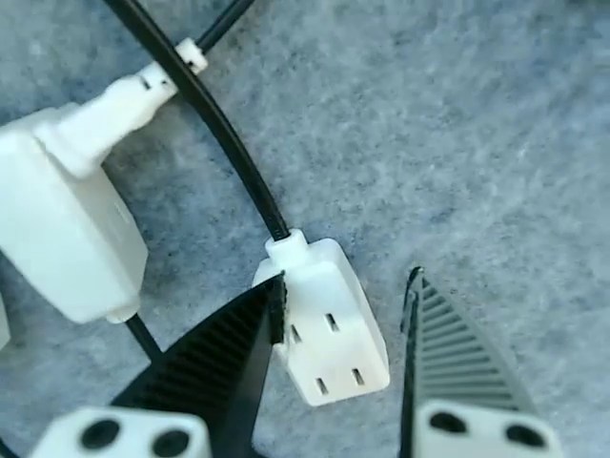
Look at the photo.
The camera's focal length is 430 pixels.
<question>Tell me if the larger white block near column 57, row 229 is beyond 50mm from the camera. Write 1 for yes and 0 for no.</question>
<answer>1</answer>
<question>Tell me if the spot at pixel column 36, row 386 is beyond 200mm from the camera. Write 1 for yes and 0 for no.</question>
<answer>0</answer>
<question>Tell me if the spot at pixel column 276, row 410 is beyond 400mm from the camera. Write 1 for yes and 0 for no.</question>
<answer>0</answer>
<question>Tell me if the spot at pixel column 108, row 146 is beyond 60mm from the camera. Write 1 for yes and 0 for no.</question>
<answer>1</answer>
